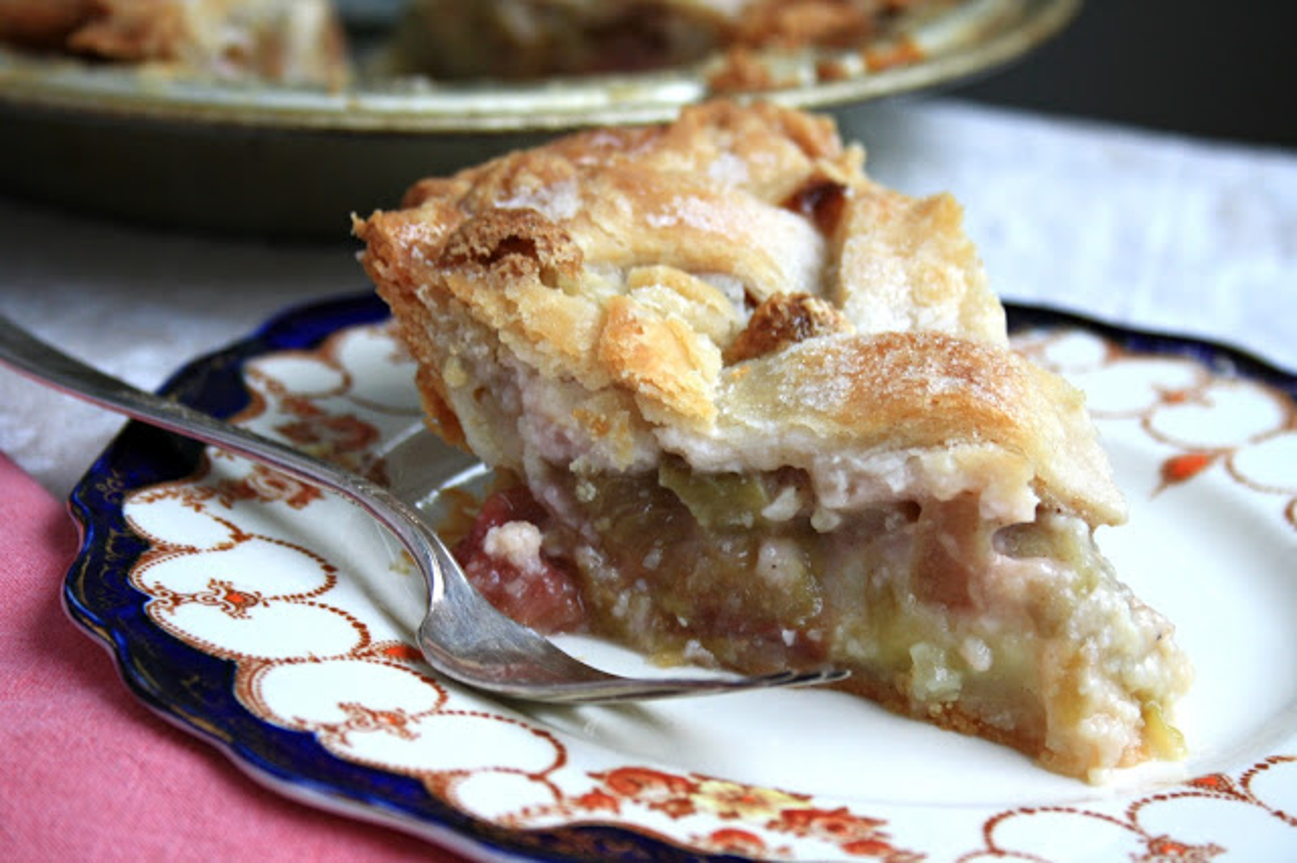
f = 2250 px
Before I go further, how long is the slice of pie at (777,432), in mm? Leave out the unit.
119
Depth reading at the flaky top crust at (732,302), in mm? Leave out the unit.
308
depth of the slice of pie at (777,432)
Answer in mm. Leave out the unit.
282
